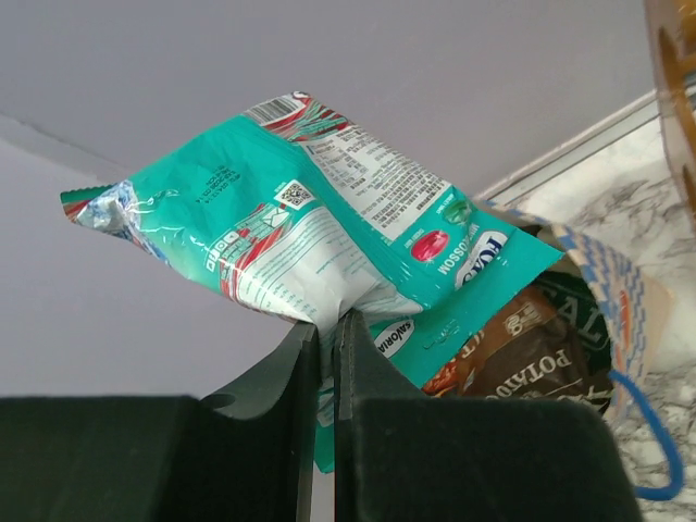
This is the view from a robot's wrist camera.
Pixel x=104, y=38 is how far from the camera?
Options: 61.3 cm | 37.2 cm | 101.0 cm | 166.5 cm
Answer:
37.2 cm
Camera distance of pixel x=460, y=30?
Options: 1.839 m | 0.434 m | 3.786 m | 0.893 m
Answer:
0.434 m
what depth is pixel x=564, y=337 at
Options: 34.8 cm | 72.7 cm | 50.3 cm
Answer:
34.8 cm
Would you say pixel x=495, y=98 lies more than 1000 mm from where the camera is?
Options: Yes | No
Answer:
No
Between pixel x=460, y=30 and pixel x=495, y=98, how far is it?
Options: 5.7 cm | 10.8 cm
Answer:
10.8 cm
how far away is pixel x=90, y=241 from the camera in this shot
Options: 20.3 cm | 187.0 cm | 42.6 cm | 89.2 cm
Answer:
42.6 cm
